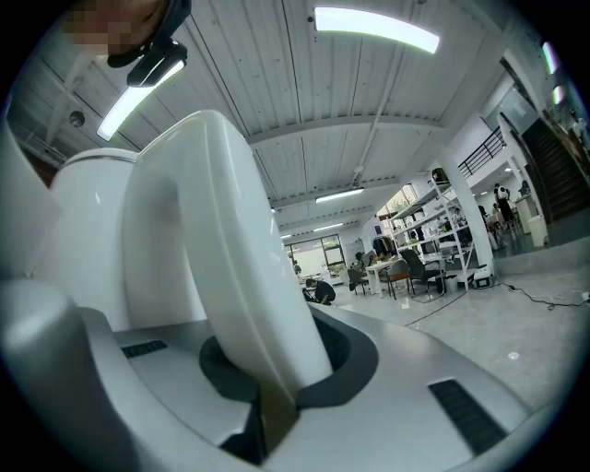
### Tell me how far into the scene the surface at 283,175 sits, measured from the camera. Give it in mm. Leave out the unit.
2719

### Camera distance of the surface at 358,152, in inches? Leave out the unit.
92.3

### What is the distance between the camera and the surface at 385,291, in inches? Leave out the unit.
124.5

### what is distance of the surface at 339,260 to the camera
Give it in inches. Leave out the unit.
194.1

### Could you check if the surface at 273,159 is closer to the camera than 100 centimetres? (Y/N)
N

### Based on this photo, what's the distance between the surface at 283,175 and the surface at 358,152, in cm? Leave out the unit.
156.0

